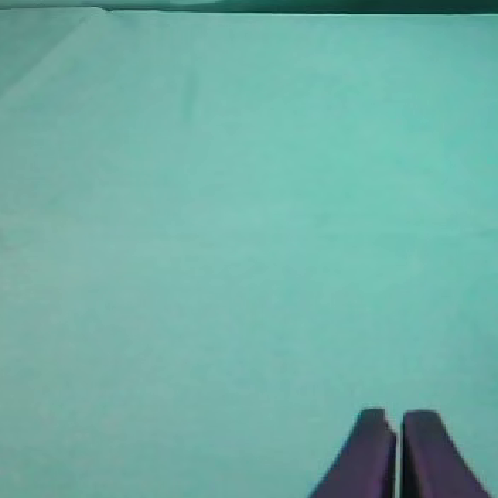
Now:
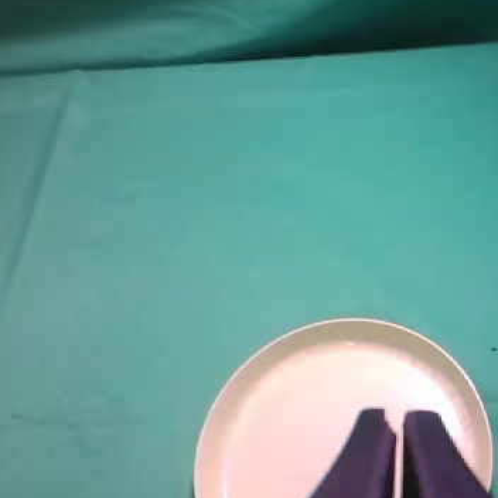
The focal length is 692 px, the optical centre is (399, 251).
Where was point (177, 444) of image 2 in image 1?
[104, 259]
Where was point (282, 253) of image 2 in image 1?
[272, 127]
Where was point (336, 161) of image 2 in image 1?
[344, 71]
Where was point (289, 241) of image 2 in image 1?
[282, 119]
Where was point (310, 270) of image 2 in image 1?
[301, 140]
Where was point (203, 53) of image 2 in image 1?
[225, 3]
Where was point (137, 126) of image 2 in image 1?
[144, 41]
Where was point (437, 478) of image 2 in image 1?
on the gripper
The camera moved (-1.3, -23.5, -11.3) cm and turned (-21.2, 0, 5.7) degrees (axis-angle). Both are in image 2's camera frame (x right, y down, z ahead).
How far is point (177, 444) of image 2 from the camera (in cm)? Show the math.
Match in image 1: (104, 259)
Lens distortion: small
Corrected for the turn = (104, 259) rotated by (21.2, 0, -5.7) degrees = (76, 25)
Disparity in y = 25 - 444 = -419 px
Pixels from centre = 25 - 251 = -226 px
Depth = (focal length · move down - pixels from centre · move ahead) / disparity = (692 · (-23.5) - (-226) · (-11.3)) / (-419) = (-16262 - 2553.8) / (-419) = -18815.8 / (-419) = 44.9 cm
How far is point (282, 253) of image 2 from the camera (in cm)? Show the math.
Match in image 1: (272, 127)
Lens distortion: small
Corrected for the turn = (272, 127) rotated by (21.2, 0, -5.7) degrees = (226, -154)
Disparity in y = -154 - 253 = -407 px
Pixels from centre = -154 - 251 = -405 px
Depth = (focal length · move down - pixels from centre · move ahead) / disparity = (692 · (-23.5) - (-405) · (-11.3)) / (-407) = (-16262 - 4576.5) / (-407) = -20838.5 / (-407) = 51.2 cm
